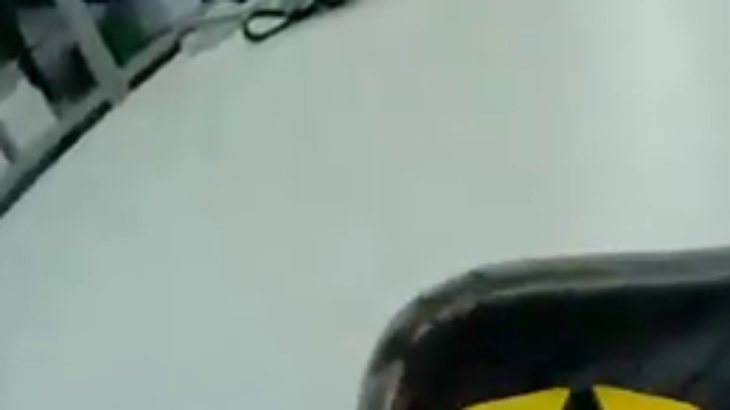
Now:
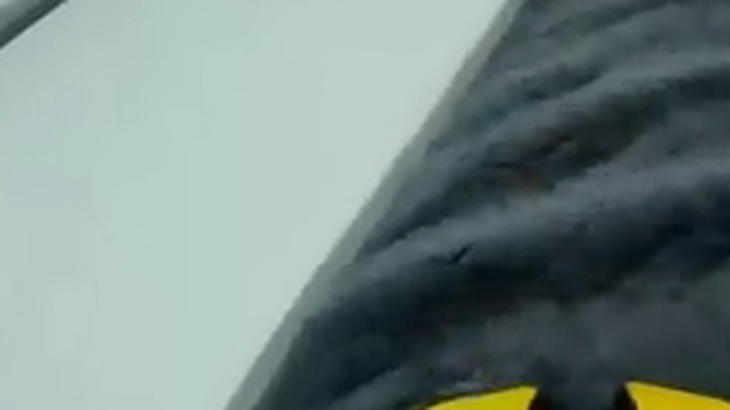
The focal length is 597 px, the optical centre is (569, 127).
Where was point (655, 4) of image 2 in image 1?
out of view
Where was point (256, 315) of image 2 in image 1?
out of view
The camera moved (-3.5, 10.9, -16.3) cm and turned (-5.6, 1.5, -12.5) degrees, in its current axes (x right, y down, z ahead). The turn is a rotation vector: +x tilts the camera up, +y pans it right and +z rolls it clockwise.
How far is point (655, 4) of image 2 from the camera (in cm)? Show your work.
Match in image 1: out of view, so can't triangulate
Depth ~ 27.0 cm
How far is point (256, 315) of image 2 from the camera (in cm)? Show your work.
Match in image 1: out of view, so can't triangulate
Depth ~ 15.5 cm
